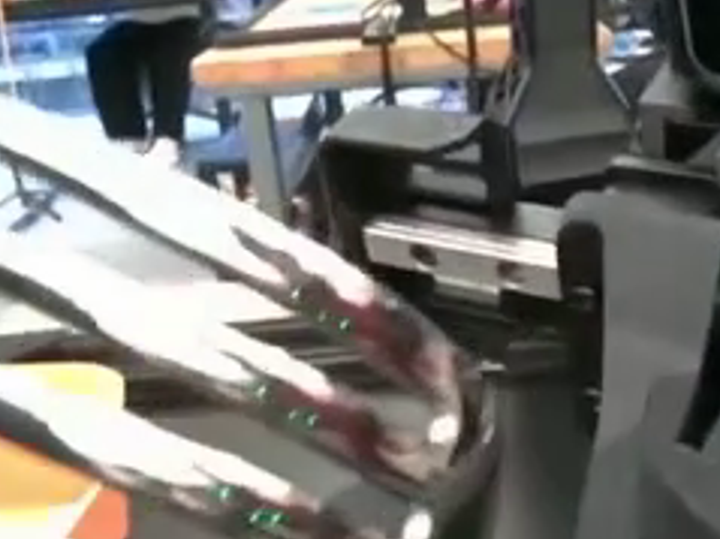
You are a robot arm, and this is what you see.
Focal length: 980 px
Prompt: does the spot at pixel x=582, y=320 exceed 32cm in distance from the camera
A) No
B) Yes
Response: A

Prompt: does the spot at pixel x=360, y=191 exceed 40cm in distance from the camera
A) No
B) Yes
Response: A

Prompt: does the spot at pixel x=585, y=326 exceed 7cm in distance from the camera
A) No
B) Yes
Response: B

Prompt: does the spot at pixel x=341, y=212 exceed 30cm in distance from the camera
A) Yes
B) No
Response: B

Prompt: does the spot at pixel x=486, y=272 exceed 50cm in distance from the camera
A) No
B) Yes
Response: A

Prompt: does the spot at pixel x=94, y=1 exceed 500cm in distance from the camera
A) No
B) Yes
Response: A

